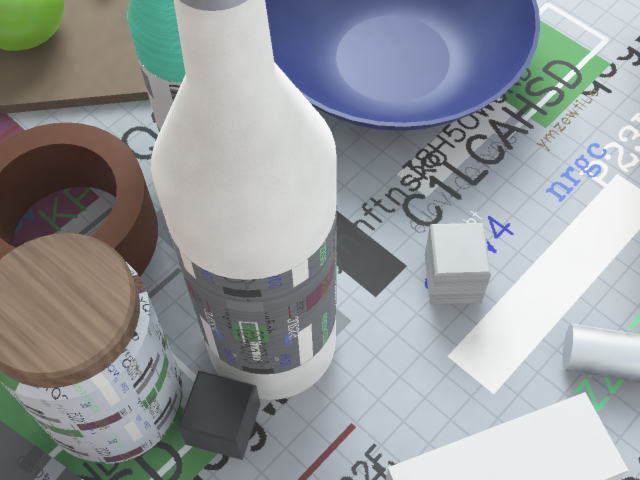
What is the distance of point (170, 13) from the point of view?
17.24 inches

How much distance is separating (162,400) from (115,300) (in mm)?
88

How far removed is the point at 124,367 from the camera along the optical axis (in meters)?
0.398

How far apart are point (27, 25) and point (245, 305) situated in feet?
0.999

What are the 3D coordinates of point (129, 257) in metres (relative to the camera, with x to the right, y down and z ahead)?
(-0.113, 0.010, 0.519)

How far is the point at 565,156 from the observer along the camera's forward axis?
58.4 cm

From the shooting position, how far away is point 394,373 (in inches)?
20.08

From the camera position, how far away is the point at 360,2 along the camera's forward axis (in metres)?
0.646

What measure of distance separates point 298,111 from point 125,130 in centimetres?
29.8

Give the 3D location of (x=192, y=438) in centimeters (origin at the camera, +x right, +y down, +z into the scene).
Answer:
(-6.9, 10.7, 47.4)

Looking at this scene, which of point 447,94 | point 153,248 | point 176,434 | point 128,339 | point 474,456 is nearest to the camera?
point 128,339

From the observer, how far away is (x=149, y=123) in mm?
603

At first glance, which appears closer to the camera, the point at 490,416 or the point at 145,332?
the point at 145,332

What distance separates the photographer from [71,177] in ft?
1.862

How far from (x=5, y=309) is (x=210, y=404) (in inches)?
4.93

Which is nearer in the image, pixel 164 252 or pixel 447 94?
pixel 164 252

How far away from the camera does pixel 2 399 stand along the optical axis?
1.658ft
